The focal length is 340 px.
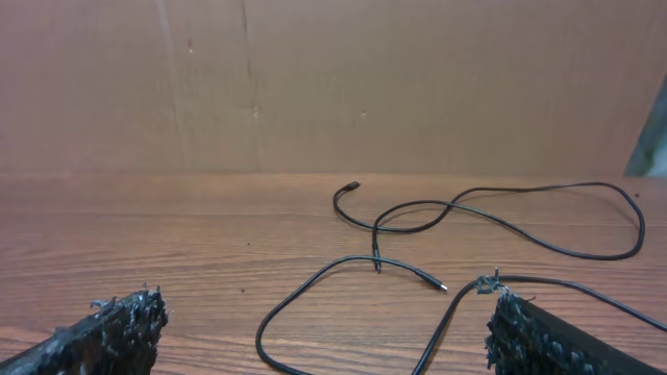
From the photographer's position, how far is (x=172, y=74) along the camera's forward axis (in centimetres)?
58.5

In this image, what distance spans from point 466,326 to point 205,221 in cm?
36.2

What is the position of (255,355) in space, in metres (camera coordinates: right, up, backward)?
(-0.064, -0.146, -0.288)

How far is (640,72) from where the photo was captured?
0.531 metres

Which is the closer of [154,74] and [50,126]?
[154,74]

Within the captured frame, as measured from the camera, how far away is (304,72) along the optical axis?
1.865ft

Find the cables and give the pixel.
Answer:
(376, 250)

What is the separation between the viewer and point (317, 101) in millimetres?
588

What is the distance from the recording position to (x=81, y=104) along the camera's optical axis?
617 mm

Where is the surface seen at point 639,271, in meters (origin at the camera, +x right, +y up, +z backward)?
(0.345, -0.095, -0.374)

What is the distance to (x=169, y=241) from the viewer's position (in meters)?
0.446

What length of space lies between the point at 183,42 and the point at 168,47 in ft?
0.098

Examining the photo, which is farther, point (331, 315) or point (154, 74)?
point (154, 74)

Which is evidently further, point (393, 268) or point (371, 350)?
point (393, 268)

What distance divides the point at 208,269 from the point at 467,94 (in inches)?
18.89

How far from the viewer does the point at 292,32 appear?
1.783 feet

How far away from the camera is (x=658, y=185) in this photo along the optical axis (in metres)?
0.567

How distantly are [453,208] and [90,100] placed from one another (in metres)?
0.663
